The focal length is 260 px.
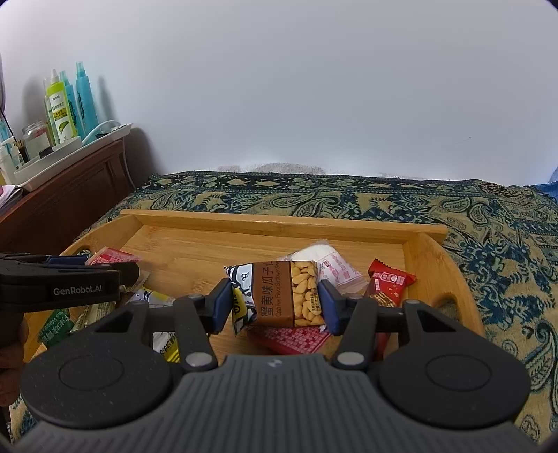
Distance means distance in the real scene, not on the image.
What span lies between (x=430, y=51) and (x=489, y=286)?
0.352 meters

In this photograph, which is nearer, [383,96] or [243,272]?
[243,272]

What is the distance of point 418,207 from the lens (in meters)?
0.286

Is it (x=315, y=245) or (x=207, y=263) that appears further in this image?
(x=207, y=263)

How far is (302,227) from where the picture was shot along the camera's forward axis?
0.234 m

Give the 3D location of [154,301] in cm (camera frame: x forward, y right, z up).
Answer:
(17.1, -8.9, -5.9)

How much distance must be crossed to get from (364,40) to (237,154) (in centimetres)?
31.0

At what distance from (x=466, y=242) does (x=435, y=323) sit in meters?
0.202

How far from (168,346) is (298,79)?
0.406 meters

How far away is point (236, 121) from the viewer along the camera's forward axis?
0.449m

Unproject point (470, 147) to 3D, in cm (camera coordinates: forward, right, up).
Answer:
(34.9, 34.1, 13.2)

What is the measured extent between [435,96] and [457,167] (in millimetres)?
134

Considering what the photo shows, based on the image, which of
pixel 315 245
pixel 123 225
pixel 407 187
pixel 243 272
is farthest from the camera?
pixel 407 187

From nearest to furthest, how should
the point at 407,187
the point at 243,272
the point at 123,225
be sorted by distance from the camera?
the point at 243,272 < the point at 123,225 < the point at 407,187

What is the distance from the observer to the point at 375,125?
0.387 meters

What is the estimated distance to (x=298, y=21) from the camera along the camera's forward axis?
0.321 metres

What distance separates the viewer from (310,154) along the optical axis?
1.461 ft

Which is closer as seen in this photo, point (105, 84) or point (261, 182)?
point (261, 182)

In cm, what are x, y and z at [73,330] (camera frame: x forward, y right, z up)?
(13.8, -15.1, -8.1)

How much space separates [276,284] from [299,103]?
0.355 m

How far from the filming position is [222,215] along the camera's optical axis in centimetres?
26.4

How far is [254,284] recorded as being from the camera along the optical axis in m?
0.138

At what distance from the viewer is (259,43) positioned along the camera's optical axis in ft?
1.172
